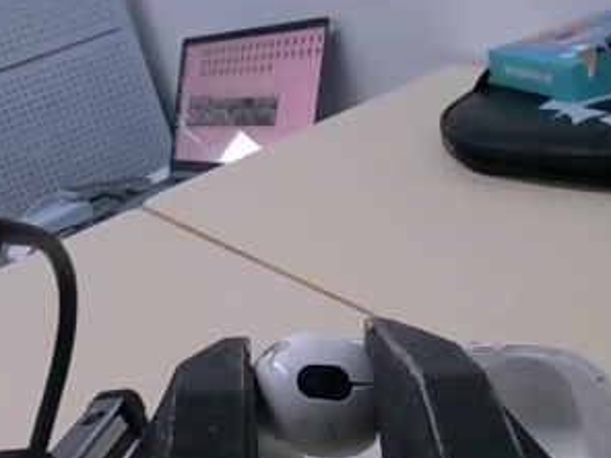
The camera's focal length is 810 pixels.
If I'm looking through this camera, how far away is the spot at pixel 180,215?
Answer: 26.3in
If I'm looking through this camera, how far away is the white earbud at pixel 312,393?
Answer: 3.6in
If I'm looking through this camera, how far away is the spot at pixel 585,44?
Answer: 24.1in
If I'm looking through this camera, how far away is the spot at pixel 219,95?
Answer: 45.5in
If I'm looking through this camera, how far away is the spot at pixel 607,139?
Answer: 20.7in
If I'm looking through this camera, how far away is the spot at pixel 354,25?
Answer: 38.2in
